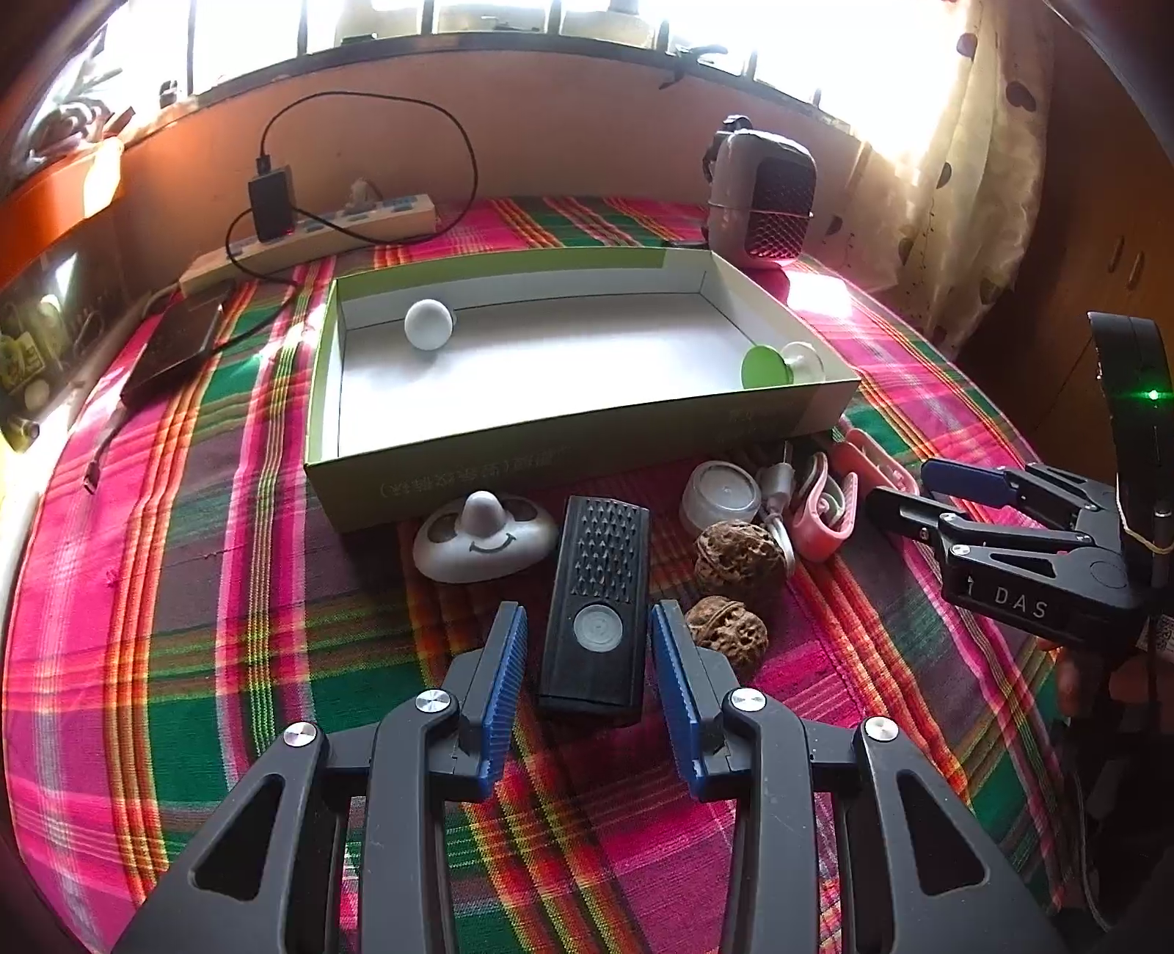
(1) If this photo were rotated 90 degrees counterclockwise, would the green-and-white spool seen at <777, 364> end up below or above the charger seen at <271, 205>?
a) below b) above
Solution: b
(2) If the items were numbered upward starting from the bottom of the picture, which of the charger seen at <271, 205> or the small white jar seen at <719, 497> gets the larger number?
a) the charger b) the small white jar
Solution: a
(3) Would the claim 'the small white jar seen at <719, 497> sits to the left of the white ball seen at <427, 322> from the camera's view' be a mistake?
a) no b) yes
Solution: b
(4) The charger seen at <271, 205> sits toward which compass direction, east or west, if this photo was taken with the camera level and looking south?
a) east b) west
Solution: a
